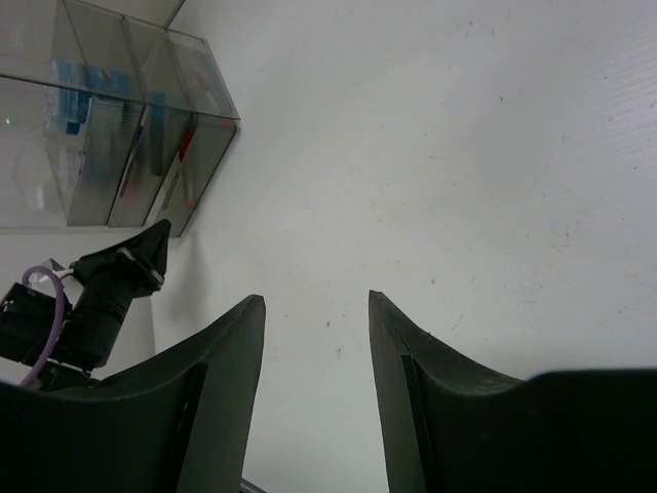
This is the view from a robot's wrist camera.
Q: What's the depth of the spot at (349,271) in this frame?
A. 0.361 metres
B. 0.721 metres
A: A.
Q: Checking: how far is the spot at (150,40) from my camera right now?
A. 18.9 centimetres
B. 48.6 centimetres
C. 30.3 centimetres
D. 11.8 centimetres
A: B.
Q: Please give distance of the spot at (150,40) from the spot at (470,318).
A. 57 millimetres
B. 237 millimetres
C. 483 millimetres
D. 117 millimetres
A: C.
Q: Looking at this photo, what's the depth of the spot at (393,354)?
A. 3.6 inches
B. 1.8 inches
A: A.
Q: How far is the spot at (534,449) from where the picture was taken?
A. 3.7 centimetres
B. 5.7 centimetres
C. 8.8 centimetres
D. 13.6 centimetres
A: A.
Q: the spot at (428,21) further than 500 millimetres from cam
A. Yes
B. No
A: B.
